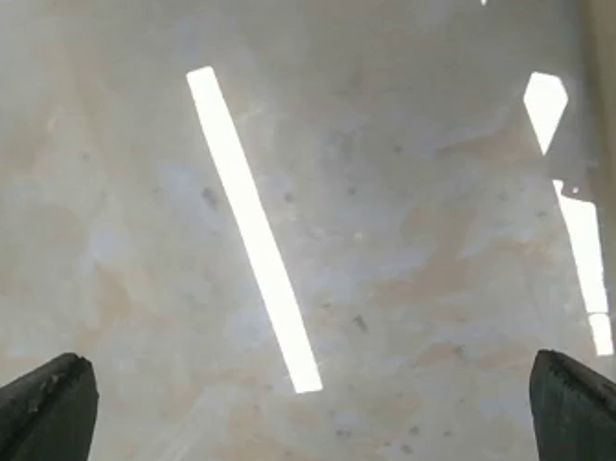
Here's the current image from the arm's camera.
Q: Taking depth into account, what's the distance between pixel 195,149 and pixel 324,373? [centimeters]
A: About 7.6 cm
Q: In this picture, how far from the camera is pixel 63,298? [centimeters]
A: About 27.5 cm
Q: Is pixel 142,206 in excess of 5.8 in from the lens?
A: Yes
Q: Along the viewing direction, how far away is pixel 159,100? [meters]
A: About 0.227 m
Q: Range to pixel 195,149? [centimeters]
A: About 22.8 cm
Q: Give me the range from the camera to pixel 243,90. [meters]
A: About 0.214 m
